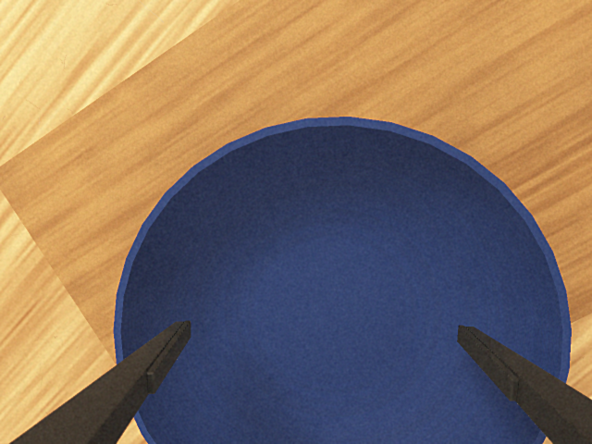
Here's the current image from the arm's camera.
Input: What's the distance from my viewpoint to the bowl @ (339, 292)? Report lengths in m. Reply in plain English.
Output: The bowl @ (339, 292) has a depth from the camera of 0.177 metres.
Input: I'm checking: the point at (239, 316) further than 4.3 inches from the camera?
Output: Yes.
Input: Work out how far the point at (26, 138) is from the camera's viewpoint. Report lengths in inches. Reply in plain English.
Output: The camera sees the point at (26, 138) at a depth of 7.3 inches.
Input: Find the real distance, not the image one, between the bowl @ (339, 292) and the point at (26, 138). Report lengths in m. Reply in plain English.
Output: Going straight from the bowl @ (339, 292) to the point at (26, 138) covers 0.169 metres.
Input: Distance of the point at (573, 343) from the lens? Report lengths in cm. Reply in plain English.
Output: From the viewpoint of this photo, the point at (573, 343) is 17.7 centimetres away.
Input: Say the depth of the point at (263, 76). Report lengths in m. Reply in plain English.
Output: Measured from the camera, the point at (263, 76) is 0.171 metres away.
